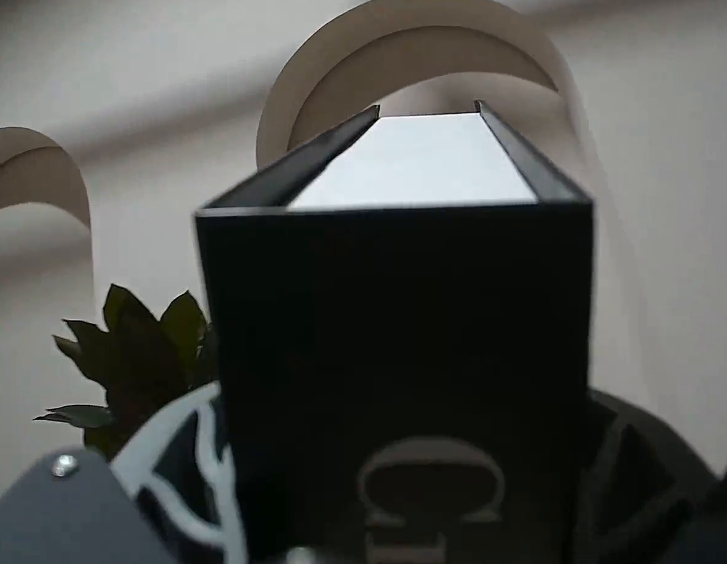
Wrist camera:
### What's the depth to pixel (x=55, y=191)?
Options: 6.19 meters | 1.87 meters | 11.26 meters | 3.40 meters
1.87 meters

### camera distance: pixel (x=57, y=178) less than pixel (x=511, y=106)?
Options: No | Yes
No

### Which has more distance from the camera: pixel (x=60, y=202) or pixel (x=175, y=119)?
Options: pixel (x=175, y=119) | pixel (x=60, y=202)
pixel (x=60, y=202)

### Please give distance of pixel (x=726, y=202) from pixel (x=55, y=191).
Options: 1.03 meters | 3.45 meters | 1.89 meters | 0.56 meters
1.89 meters

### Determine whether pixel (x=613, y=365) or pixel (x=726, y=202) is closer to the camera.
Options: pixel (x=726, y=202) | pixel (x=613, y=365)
pixel (x=726, y=202)

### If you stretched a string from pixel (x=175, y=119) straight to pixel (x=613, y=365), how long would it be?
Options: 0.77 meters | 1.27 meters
1.27 meters

